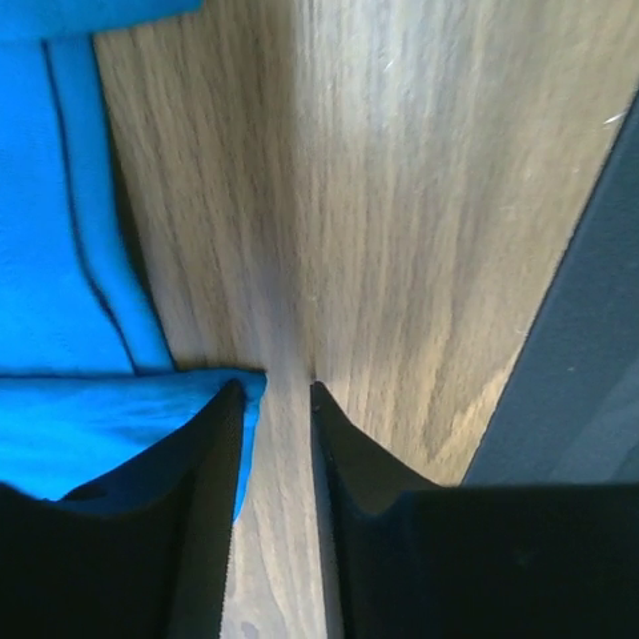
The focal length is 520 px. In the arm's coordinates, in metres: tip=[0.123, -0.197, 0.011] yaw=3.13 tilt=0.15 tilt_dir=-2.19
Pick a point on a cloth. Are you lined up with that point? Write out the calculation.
Cloth: at (15, 332)
Going straight down, the gripper lands at: (274, 380)
Offset right in the image ~ -0.059 m
Offset up in the image ~ 0.032 m
Image right, in the arm's axes = (cos(yaw), sin(yaw)) = (cos(3.13), sin(3.13)) = (-1.000, 0.012)
Image up, in the arm's axes = (-sin(yaw), cos(yaw)) = (-0.012, -1.000)
Move = offset right * image right + offset up * image up = -0.059 * (-1.000, 0.012) + 0.032 * (-0.012, -1.000) = (0.059, -0.033) m
New position = tip + move = (0.123, -0.197) + (0.059, -0.033) = (0.182, -0.230) m
Distance to move = sqrt(0.059**2 + (-0.033)**2) = 0.068 m
Lined up (within 0.02 m)? 0.068 >= 0.02, so no
